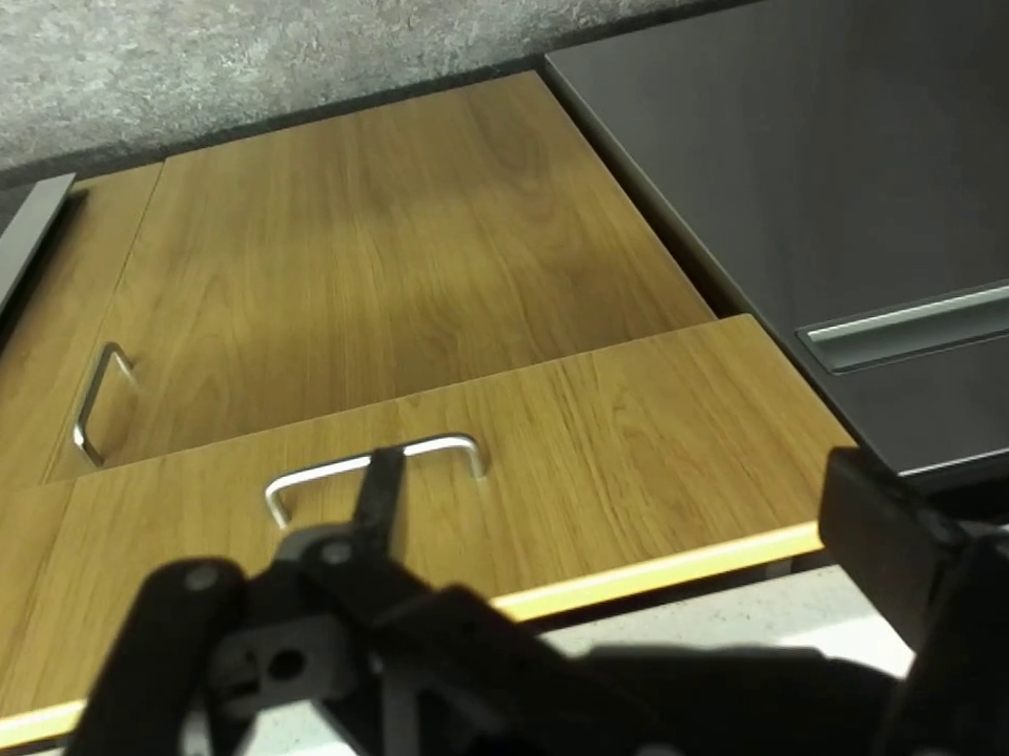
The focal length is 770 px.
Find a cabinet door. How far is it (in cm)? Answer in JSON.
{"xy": [393, 252], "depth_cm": 61.6}
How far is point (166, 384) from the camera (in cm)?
53.8
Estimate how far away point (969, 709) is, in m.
0.08
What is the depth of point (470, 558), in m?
0.34
